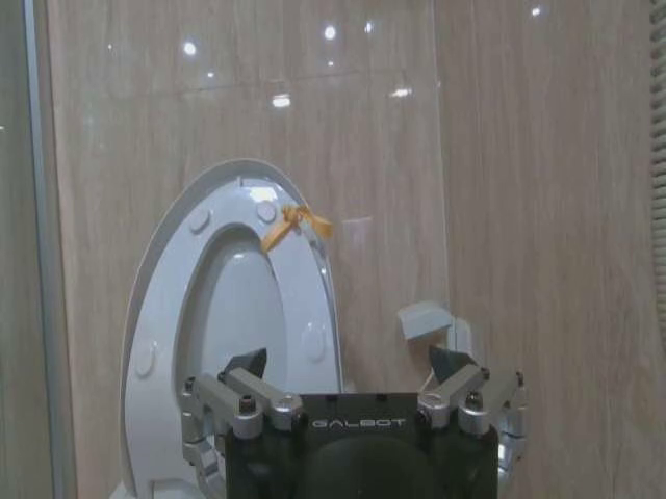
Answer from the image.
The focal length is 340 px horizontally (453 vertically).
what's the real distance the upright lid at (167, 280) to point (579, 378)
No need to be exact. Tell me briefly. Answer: Somewhere around 65 centimeters.
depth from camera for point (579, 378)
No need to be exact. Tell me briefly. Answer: Approximately 43 centimeters.
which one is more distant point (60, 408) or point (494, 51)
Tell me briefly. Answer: Point (60, 408), I'd say.
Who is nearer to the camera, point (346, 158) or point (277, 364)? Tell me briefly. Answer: The nearer one is point (277, 364).
